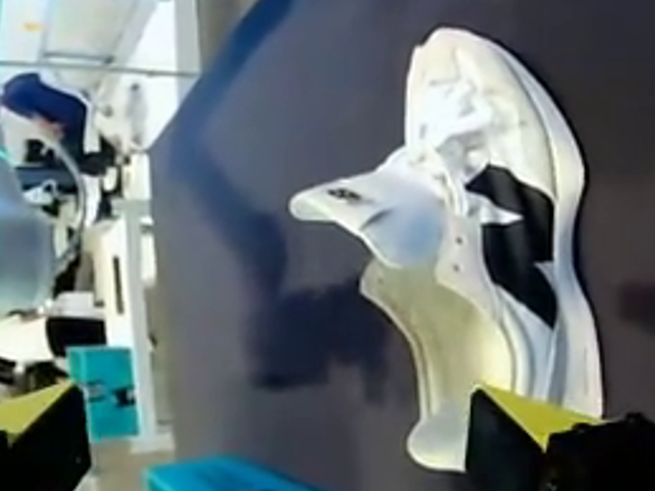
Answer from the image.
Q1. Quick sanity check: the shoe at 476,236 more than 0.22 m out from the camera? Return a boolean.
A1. True

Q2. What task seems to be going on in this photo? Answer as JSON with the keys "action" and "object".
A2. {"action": "handling with a gripper", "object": "white shoe"}

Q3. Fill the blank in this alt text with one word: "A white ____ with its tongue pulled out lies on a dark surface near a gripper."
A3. Shoe

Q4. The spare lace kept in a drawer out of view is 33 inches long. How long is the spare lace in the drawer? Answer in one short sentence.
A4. The spare lace is 33 inches long.

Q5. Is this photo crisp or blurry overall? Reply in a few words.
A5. Blurry, with soft edges

